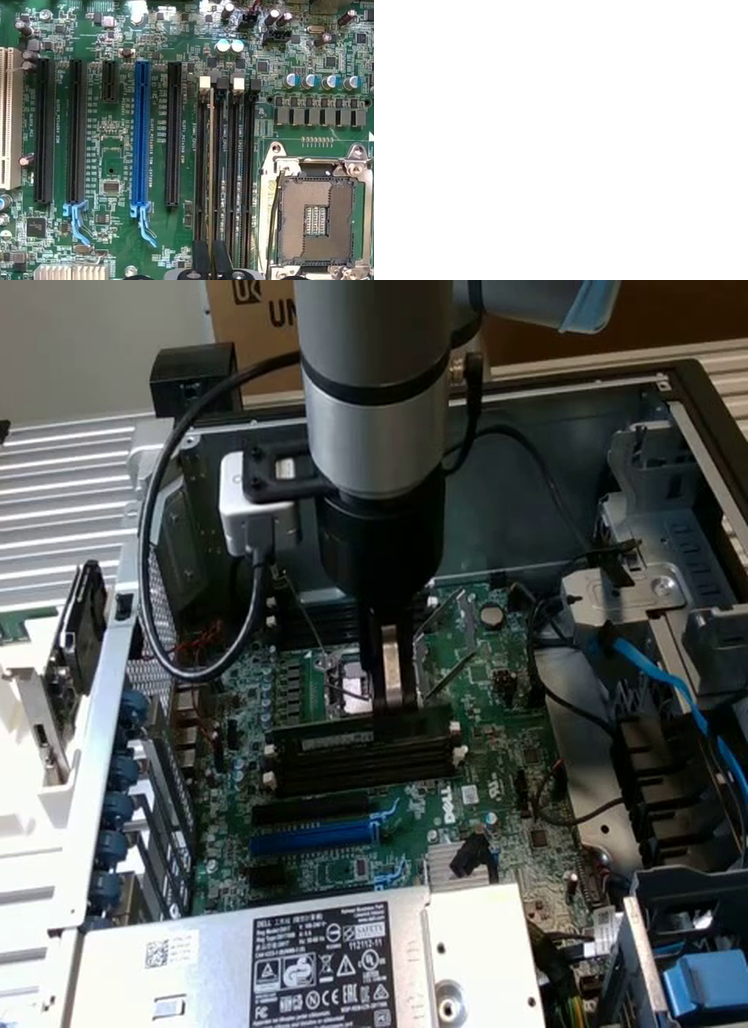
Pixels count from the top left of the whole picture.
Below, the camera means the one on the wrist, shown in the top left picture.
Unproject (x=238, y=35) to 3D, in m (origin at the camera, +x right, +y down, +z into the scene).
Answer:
(0.034, -0.070, 0.210)

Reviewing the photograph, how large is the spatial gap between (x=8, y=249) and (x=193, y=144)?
138mm

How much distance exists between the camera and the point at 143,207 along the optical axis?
198mm

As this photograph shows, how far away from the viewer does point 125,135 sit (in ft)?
0.68

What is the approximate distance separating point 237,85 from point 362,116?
8.9 cm

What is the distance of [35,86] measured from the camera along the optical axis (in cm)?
20.3

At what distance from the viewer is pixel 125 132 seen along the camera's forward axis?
208 mm

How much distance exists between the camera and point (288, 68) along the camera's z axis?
8.33 inches

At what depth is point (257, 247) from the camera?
21.2 centimetres

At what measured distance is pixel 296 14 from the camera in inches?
8.31

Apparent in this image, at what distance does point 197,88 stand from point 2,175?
13.3 cm

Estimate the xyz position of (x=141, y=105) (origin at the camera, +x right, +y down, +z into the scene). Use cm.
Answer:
(-2.9, -2.2, 20.1)

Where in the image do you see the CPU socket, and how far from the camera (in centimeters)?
(315, 216), 21.3 centimeters

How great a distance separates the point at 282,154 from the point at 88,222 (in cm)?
13.5

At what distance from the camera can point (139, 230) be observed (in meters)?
0.21

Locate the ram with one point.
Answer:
[210, 168]
